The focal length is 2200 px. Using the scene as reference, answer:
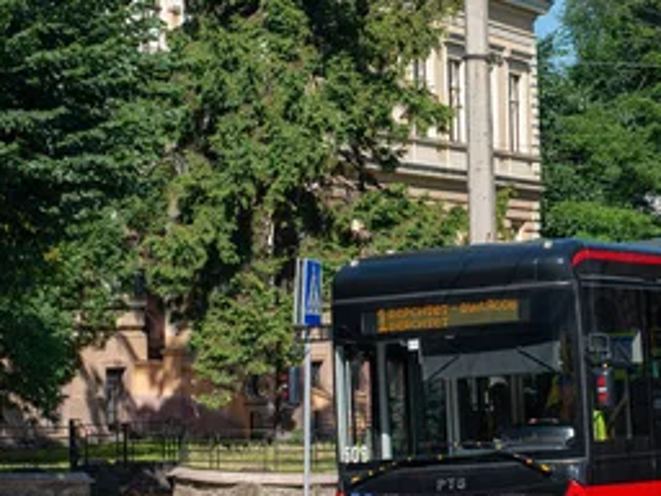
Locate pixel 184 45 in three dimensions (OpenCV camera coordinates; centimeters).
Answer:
(-251, -350, 3822)

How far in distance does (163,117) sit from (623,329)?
27.0 feet

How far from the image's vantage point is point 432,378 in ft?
64.0

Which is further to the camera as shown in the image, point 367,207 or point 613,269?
point 367,207

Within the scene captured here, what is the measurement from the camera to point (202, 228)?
3885 cm

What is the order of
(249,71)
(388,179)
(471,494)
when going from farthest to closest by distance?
1. (388,179)
2. (249,71)
3. (471,494)

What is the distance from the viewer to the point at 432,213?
40502 mm

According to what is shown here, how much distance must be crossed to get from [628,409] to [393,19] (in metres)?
19.8

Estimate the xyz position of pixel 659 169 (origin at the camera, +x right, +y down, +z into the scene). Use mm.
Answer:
(10572, -2530, 70236)

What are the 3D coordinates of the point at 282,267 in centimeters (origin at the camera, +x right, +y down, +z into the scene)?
(-85, 35, 3957)

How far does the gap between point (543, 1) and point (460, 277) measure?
49263 millimetres

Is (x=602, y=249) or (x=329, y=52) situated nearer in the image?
(x=602, y=249)

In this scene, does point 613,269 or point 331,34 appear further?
point 331,34

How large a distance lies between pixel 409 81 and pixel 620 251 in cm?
2094

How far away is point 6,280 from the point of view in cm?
2567

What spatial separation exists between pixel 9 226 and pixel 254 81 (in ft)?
43.8

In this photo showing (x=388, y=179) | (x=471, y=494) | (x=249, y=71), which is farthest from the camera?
(x=388, y=179)

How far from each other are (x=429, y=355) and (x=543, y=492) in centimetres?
159

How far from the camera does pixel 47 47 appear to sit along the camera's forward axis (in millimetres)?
24688

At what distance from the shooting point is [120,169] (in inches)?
989

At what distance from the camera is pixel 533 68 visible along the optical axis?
6832cm

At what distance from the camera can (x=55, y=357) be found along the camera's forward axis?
3418cm

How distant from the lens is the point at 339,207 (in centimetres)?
3985
